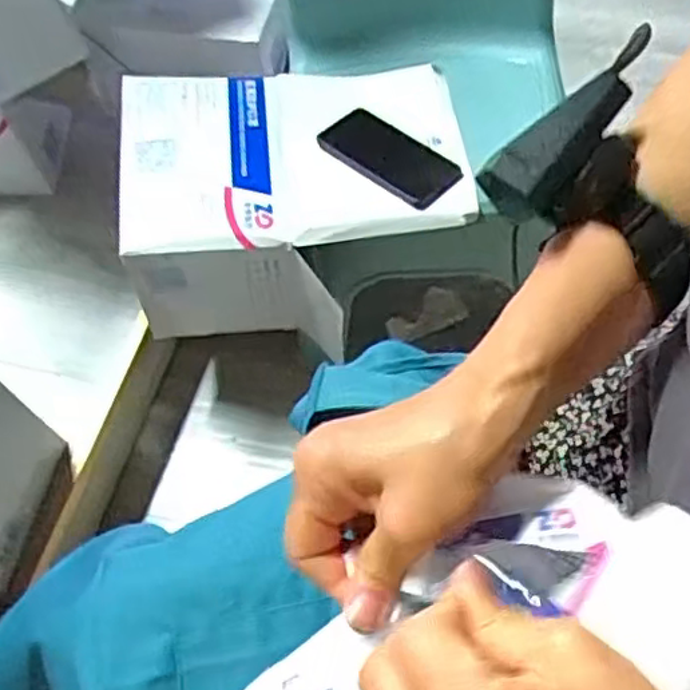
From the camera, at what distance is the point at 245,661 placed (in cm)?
43.7

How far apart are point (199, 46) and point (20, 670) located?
0.723 metres

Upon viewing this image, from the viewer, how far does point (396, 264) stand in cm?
89.2

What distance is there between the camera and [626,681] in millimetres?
233

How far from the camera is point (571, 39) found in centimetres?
131.4

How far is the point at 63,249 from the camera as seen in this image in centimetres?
105.7

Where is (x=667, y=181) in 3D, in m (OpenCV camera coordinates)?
(0.137, -0.069, 0.333)

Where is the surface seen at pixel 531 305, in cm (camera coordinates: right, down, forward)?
(7.9, -1.7, 33.3)

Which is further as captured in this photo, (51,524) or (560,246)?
(51,524)

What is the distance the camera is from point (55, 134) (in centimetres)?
103.9

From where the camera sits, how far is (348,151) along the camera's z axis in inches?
34.42

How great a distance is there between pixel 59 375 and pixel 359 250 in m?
0.407

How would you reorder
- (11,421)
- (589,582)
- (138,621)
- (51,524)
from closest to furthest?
(589,582)
(138,621)
(11,421)
(51,524)

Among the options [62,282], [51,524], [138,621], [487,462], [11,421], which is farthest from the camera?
[62,282]

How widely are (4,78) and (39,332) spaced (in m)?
0.288

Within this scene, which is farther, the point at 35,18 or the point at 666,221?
the point at 35,18

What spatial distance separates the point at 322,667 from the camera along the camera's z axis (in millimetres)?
394

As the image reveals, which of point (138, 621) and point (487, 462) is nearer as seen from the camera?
point (487, 462)

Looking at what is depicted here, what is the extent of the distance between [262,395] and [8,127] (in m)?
0.435

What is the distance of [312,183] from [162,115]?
6.80 inches

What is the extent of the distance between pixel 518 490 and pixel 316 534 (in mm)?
91

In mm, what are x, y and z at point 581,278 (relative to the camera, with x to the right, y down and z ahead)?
(99, -28, 329)

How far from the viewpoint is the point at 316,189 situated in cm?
86.1
